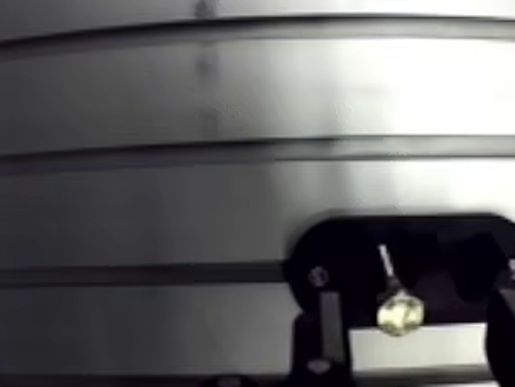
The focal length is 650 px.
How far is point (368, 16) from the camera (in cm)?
24.8
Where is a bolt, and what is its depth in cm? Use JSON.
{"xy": [395, 305], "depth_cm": 21.8}
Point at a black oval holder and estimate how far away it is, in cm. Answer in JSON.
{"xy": [455, 250], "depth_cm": 24.7}
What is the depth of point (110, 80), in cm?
24.9
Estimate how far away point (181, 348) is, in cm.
27.4
